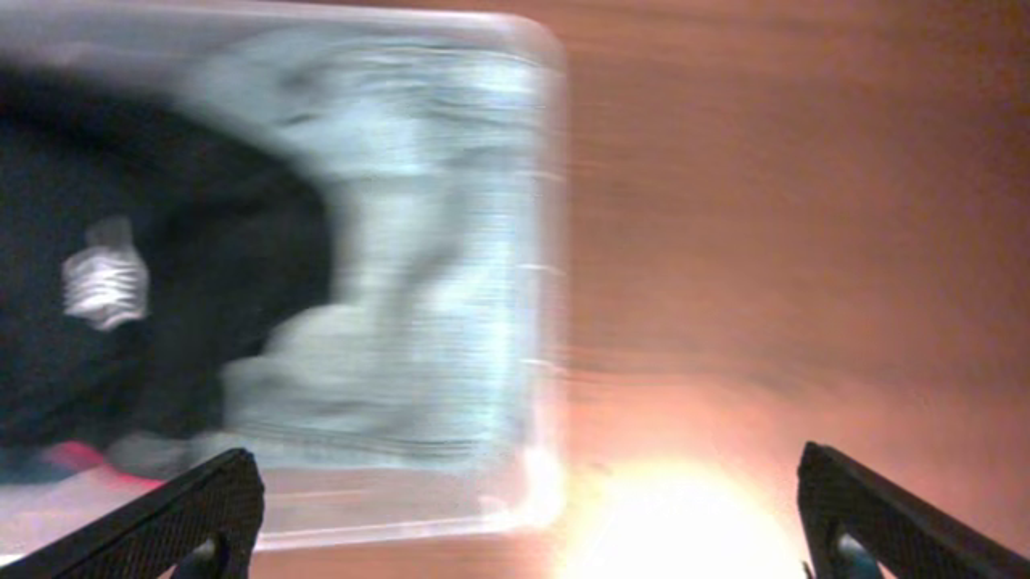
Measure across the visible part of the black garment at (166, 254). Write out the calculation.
Actual size ≈ 17.3 cm
Edge pixels: (166, 108), (166, 435)
Apparent size = 435 − 108 = 327 px
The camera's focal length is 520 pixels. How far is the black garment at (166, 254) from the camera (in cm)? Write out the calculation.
Distance = focal length × actual size / apparent size = 520 × 17.3 / 327 = 27.5 cm
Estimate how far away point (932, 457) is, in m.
0.46
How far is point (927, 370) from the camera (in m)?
0.46
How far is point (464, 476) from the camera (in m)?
0.29
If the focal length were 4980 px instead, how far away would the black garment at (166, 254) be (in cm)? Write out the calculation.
Distance = focal length × actual size / apparent size = 4980 × 17.3 / 327 = 263.5 cm
